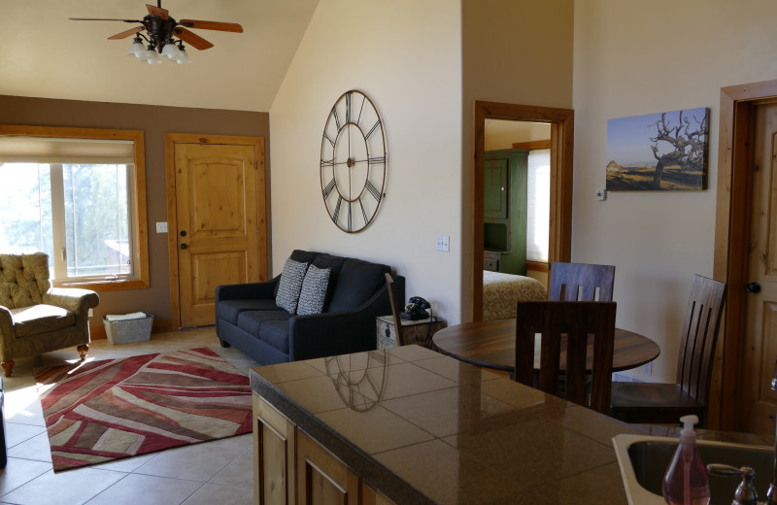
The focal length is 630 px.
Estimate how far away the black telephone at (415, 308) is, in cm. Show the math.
Edge pixels: (400, 313), (431, 313)
True span parallel to the image plane ≈ 21.4 cm
Span in pixels = 431 - 400 = 31 px
Depth = focal length * true span / span in pixels = 630 * 21.4 / 31 = 434.9 cm
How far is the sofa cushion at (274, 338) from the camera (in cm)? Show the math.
Edge pixels: (286, 318), (286, 353)
True span parallel to the image plane ≈ 25.7 cm
Span in pixels = 353 - 318 = 35 px
Depth = focal length * true span / span in pixels = 630 * 25.7 / 35 = 462.6 cm
